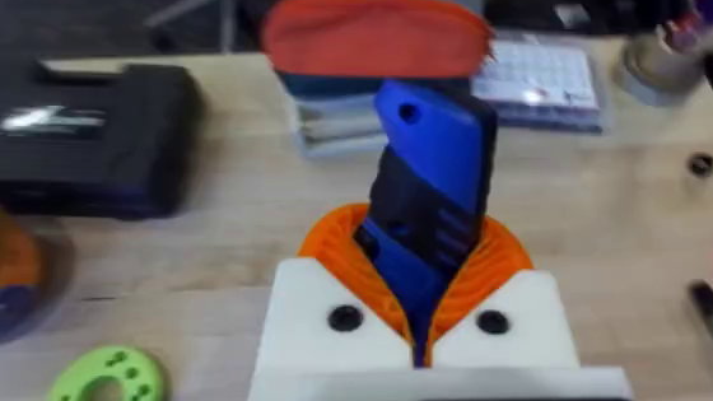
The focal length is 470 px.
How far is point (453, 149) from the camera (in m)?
0.155
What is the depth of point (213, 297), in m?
0.455
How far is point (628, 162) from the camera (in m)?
0.560
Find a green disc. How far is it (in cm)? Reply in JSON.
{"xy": [117, 363], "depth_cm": 40.2}
